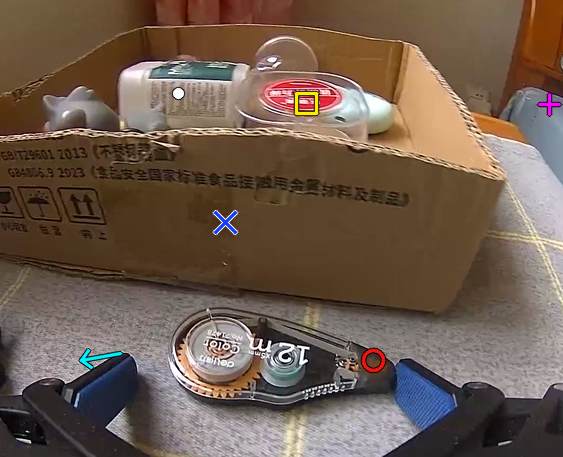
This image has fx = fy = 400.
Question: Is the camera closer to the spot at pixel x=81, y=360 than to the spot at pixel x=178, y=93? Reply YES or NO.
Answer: YES

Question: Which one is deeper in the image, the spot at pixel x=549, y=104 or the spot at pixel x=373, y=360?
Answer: Between the spot at pixel x=373, y=360 and the spot at pixel x=549, y=104, the object deeper in the scene is the spot at pixel x=549, y=104.

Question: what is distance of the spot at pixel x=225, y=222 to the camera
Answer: Along the camera's viewing axis, the spot at pixel x=225, y=222 is 145 mm out.

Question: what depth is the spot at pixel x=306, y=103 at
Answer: Measured from the camera, the spot at pixel x=306, y=103 is 202 mm away.

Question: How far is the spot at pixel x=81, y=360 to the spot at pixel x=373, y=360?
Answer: The spot at pixel x=81, y=360 and the spot at pixel x=373, y=360 are 117 mm apart.

